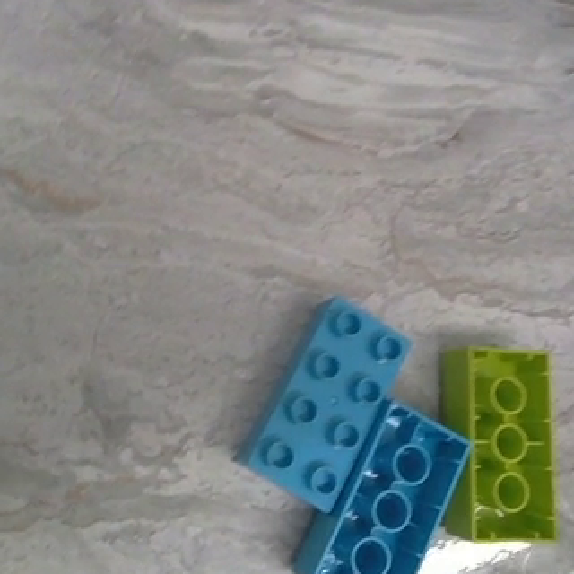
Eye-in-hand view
Sweeping the blue brick @ 329,400 away from the lime green brick @ 497,391 means moving it which way in the image, right or left?
=> Left.
If the lime green brick @ 497,391 and the blue brick @ 329,400 swapped places, would the lime green brick @ 497,391 end up farther left in the picture?
=> Yes.
